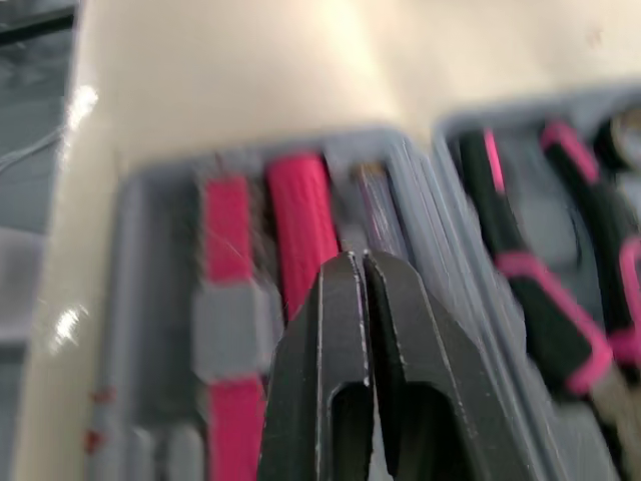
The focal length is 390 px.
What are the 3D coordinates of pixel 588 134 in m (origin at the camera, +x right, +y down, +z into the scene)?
(0.110, -0.043, 0.155)

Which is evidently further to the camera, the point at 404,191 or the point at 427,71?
the point at 427,71

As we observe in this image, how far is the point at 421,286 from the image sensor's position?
2.84 inches

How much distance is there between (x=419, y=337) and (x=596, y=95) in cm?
15.4

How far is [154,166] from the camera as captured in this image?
0.157 m

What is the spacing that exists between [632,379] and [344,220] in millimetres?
104

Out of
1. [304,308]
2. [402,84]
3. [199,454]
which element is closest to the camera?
[304,308]

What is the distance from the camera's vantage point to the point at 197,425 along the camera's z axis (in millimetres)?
119

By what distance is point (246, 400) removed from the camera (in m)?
0.119

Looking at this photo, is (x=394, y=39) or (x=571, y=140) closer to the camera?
(x=571, y=140)

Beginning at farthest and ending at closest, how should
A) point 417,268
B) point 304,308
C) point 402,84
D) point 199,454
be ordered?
point 402,84 → point 417,268 → point 199,454 → point 304,308

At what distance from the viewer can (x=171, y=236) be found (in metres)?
0.154

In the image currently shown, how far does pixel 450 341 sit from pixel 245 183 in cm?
11.4

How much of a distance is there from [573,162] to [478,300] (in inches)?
2.80

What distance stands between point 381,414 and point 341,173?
0.111m

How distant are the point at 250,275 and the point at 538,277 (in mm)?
97

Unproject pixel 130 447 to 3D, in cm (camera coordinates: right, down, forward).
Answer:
(-5.7, 6.2, 11.5)

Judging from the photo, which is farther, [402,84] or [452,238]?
[402,84]

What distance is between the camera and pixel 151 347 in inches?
5.25

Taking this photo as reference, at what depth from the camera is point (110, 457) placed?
0.373ft

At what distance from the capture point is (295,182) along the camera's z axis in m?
0.149

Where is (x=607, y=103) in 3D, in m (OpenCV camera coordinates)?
(0.118, -0.056, 0.155)

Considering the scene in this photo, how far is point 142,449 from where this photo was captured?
0.378 ft
